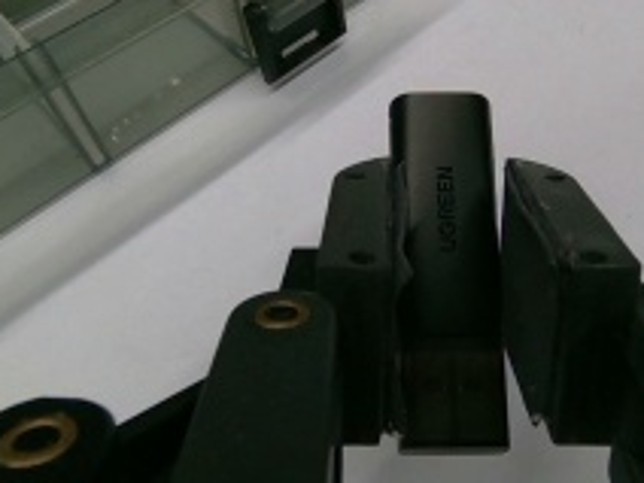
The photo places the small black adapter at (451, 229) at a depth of ninety-five millimetres.
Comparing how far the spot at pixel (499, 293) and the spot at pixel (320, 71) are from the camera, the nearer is the spot at pixel (499, 293).
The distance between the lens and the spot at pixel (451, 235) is ninety-four millimetres.
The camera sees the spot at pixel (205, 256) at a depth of one hundred fifty-five millimetres.
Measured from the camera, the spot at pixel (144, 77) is one hundred fifty-eight millimetres away.
